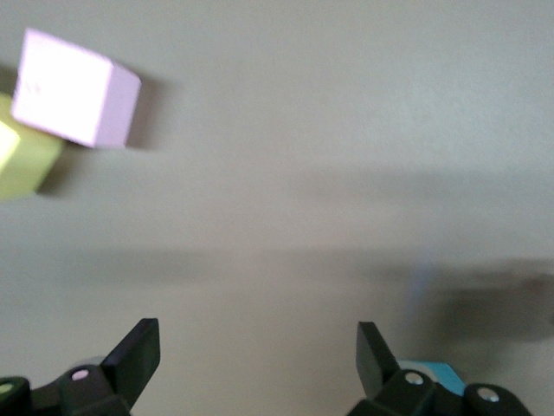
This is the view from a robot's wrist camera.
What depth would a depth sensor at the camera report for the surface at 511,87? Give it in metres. 0.314 m
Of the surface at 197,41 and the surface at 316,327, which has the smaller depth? the surface at 197,41
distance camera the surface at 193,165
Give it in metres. 0.314 m
